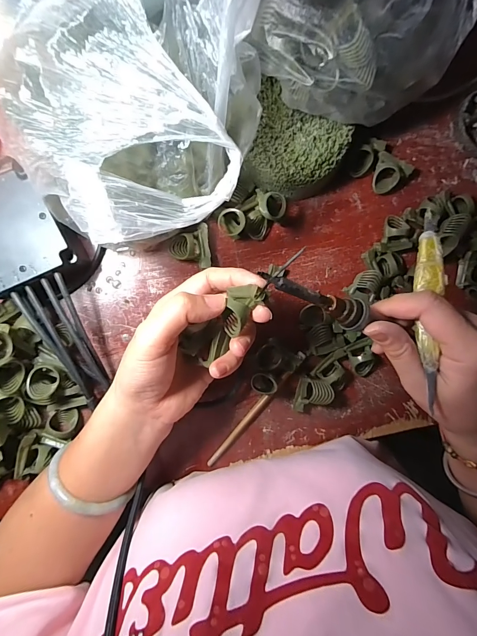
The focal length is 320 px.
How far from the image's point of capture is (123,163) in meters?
0.255

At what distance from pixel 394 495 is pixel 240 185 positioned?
27.1 centimetres

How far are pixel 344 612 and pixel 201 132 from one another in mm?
285

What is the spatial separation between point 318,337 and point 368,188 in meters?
0.161

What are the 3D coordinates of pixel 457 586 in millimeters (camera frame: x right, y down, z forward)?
(118, 145, 174)

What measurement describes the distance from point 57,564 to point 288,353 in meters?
0.250

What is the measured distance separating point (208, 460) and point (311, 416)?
111 millimetres

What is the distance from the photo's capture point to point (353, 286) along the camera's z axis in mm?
314

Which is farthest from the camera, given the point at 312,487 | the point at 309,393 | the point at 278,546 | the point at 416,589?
the point at 309,393

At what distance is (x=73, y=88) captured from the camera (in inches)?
7.62

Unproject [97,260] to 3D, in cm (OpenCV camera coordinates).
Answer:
(-12.9, -5.3, 29.5)

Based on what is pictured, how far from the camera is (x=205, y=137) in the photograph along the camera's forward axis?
19.7 centimetres

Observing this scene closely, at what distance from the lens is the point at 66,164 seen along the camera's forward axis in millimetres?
190

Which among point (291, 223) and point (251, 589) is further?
point (291, 223)

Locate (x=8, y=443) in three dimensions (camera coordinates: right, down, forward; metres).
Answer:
(-0.190, 0.103, 0.265)

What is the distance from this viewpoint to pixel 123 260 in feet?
0.975

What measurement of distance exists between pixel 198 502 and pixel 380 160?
0.342 m

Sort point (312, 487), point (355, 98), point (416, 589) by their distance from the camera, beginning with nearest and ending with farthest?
point (416, 589) → point (312, 487) → point (355, 98)

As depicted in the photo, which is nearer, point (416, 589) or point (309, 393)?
point (416, 589)

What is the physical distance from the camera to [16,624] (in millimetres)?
224

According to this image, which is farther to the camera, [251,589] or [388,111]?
[388,111]

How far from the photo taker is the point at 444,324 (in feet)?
0.688

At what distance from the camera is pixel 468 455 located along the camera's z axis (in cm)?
25.7
